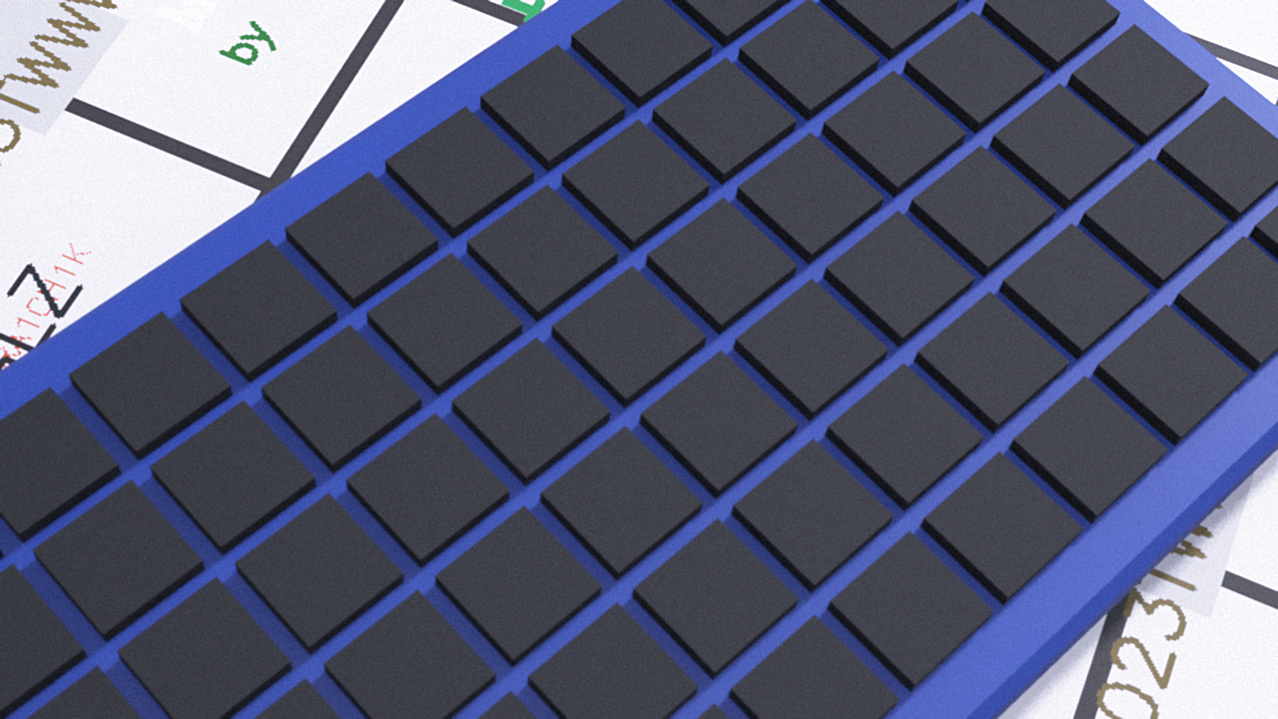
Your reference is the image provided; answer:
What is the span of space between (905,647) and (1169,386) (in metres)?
0.059

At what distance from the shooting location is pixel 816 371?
286 millimetres

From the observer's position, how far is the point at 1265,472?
11.93 inches

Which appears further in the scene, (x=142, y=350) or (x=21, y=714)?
(x=142, y=350)

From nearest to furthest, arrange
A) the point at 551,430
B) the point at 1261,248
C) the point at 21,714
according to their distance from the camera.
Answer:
the point at 21,714
the point at 551,430
the point at 1261,248

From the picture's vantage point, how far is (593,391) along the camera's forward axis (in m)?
0.285

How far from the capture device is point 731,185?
30.5 cm

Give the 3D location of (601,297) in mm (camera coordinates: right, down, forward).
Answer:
(-5, -9, 290)

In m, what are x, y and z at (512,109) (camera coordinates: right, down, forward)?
(-0.020, -0.039, 0.305)

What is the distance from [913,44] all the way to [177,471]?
13.7 cm

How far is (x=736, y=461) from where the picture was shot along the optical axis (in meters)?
0.278

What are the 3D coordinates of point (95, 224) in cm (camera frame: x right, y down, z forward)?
(-8.5, -2.1, 30.9)

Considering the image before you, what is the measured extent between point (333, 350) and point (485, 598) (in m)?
0.044

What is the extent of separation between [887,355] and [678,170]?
0.043m

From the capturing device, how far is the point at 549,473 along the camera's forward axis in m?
0.278

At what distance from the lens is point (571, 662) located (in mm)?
261

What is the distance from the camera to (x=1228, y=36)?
0.346m

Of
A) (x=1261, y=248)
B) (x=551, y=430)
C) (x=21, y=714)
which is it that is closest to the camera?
(x=21, y=714)

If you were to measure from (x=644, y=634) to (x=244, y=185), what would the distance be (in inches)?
4.09

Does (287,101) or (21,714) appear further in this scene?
(287,101)

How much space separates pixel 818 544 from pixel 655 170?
0.215ft

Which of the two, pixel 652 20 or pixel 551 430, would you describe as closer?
pixel 551 430

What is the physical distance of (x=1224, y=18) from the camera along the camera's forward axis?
34.8 cm
